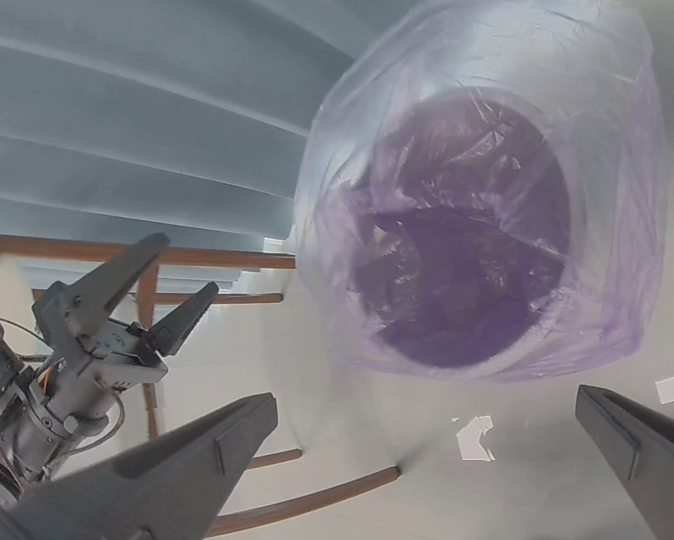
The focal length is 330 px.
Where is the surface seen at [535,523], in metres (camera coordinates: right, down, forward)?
(0.257, 0.382, 0.348)

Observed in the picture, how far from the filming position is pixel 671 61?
20.3cm

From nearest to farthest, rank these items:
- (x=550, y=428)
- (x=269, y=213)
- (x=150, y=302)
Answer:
(x=550, y=428)
(x=150, y=302)
(x=269, y=213)

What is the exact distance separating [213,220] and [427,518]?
75.3cm

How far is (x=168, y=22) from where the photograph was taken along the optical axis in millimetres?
338

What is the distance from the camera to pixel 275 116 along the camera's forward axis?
1.536 ft

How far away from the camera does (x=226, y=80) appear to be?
40.8 cm

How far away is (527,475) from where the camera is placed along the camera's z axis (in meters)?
0.368

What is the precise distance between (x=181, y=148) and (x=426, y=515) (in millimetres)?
777

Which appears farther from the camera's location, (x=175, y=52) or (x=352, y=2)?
(x=175, y=52)

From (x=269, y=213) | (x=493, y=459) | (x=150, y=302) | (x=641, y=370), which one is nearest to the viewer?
(x=641, y=370)

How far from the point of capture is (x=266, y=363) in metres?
1.054

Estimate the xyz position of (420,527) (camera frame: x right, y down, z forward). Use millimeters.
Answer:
(127, 504, 532)

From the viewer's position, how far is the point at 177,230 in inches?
32.74

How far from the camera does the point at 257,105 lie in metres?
0.446

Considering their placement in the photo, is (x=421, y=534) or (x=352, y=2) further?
(x=421, y=534)

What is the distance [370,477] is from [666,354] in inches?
20.13

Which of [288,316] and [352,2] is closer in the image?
[352,2]

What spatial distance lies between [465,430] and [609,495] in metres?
0.233

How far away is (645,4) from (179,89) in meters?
0.645

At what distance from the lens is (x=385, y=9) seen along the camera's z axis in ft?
1.069

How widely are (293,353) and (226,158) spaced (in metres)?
0.538

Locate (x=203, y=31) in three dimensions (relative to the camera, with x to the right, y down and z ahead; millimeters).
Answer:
(-192, -297, 363)
